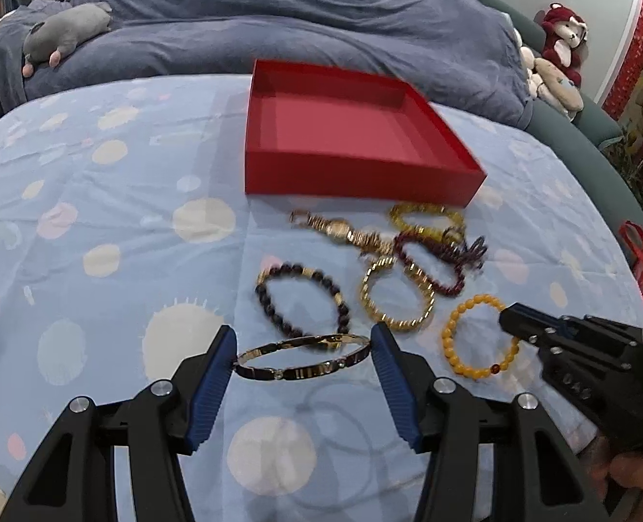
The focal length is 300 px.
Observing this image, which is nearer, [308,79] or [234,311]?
[234,311]

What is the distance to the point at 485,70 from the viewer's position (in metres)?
0.955

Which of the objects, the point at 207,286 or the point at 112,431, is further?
the point at 207,286

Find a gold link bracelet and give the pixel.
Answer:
[396, 295]

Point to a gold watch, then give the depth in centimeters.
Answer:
(340,229), 24.5 centimeters

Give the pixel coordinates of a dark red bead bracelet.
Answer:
(430, 266)

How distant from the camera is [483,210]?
1.032 feet

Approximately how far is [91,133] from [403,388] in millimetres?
421

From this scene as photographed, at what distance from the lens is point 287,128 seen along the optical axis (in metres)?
0.330

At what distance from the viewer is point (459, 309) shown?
218mm

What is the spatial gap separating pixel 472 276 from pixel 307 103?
0.310 meters

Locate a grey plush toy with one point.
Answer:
[68,28]

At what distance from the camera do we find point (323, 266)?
0.744 ft

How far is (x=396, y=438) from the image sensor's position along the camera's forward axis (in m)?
0.162

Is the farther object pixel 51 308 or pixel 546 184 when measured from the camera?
pixel 546 184

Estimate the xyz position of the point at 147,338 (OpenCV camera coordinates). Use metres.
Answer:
(-0.112, 0.051, 0.166)

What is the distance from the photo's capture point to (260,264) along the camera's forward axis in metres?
0.216

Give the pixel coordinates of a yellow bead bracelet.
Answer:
[428, 220]

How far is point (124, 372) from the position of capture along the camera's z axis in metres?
0.148

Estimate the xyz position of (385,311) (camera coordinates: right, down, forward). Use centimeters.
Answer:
(4.7, 3.7, 21.4)

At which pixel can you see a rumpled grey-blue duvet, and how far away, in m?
[302,23], 0.838 m

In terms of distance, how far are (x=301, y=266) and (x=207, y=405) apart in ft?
0.492

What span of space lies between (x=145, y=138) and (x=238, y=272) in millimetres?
218
